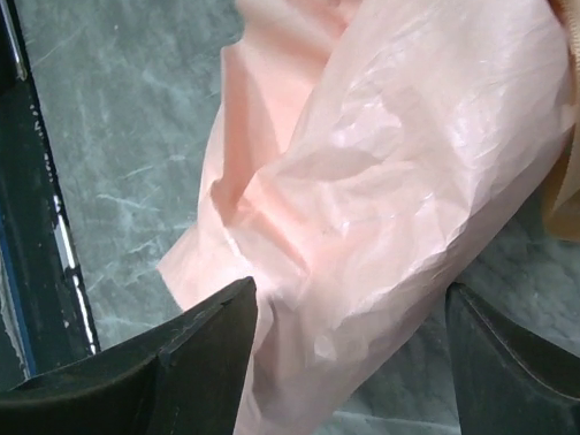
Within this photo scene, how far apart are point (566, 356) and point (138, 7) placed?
29.2 cm

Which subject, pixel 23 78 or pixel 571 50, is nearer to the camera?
pixel 571 50

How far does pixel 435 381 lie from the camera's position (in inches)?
7.63

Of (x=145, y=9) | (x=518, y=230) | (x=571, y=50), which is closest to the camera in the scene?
(x=571, y=50)

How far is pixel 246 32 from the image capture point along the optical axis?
0.199m

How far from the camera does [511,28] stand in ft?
0.378

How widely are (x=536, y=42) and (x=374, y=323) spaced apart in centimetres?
8.2

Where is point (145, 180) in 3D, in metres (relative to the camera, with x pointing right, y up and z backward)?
(-0.078, 0.020, -0.292)

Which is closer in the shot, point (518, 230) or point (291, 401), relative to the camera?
point (291, 401)

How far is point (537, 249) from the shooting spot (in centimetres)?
17.3

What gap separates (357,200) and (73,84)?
0.250 m

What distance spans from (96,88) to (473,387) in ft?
0.943

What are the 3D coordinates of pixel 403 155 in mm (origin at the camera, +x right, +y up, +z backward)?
(32, 17, -137)

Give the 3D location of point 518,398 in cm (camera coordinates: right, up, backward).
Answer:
(3.6, -2.8, -7.3)

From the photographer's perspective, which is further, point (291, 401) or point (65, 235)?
point (65, 235)

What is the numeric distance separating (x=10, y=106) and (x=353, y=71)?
29.9 cm

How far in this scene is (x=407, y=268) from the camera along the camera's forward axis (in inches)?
5.02

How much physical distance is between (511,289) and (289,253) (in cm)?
8.6

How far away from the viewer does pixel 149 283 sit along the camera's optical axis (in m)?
0.289

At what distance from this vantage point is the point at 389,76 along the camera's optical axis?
13.8 cm

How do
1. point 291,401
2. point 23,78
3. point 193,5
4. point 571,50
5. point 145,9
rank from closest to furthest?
point 571,50
point 291,401
point 193,5
point 145,9
point 23,78

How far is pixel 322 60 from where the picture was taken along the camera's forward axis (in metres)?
0.187

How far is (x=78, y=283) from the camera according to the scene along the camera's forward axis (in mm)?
322
